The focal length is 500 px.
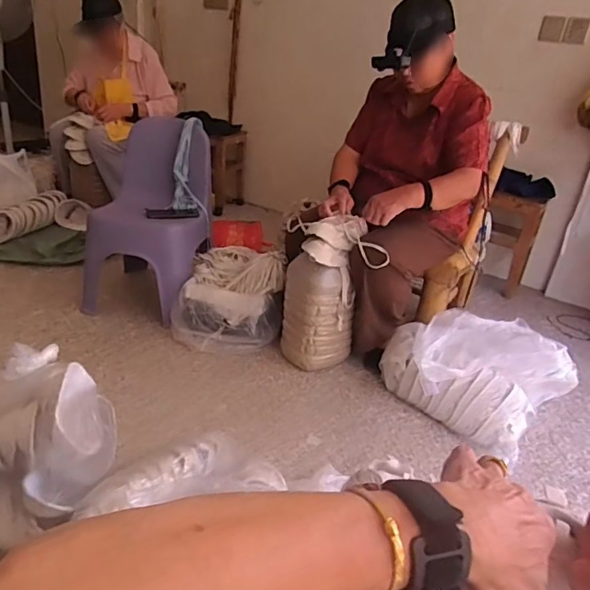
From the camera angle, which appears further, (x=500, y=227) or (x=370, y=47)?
(x=370, y=47)

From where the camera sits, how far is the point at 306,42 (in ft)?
7.865

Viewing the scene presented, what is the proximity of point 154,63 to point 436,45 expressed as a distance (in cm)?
145.2

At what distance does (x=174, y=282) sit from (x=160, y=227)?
168 mm

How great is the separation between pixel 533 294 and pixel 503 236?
27.5 cm

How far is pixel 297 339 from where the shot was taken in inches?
55.00

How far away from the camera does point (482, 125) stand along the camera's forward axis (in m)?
1.289

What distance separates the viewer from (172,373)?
1357 millimetres

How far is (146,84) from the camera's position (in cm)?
224.9

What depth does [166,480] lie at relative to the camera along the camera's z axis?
2.764ft

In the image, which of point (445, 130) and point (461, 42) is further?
point (461, 42)

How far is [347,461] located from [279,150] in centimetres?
190.7

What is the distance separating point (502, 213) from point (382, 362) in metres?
0.922

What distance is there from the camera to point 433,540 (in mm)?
253

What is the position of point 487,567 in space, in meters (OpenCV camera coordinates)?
(0.105, 0.148, 0.270)

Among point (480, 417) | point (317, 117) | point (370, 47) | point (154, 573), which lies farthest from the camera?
point (317, 117)

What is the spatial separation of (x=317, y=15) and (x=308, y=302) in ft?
5.433

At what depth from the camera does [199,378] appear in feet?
4.441

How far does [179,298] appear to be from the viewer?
1483 mm

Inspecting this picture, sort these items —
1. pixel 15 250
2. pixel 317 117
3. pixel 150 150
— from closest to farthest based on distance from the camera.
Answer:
pixel 150 150 < pixel 15 250 < pixel 317 117

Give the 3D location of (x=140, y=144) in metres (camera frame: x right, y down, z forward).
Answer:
(-0.496, -0.486, 1.599)

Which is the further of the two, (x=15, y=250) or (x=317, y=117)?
(x=317, y=117)

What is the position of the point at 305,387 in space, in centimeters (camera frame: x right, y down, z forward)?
(3.0, 25.4, 136.4)
